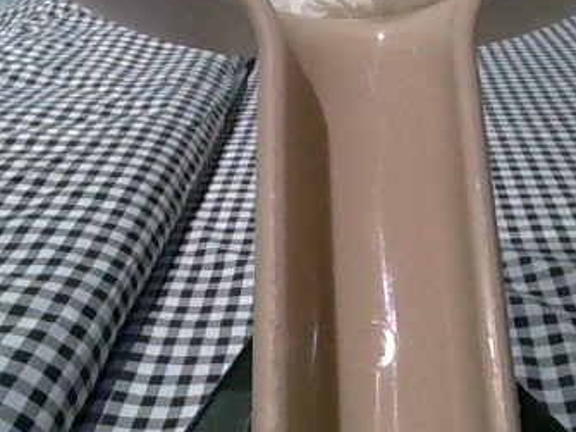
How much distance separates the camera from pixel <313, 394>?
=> 8.0 centimetres
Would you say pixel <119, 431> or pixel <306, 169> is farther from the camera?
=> pixel <119, 431>
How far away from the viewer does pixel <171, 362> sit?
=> 51.6 centimetres
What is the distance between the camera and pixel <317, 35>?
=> 10.6 centimetres
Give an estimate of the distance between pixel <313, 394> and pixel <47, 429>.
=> 37.4 centimetres
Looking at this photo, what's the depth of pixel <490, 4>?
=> 9.7 centimetres
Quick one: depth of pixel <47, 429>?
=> 40.8 centimetres
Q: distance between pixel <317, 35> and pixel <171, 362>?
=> 44.1 centimetres
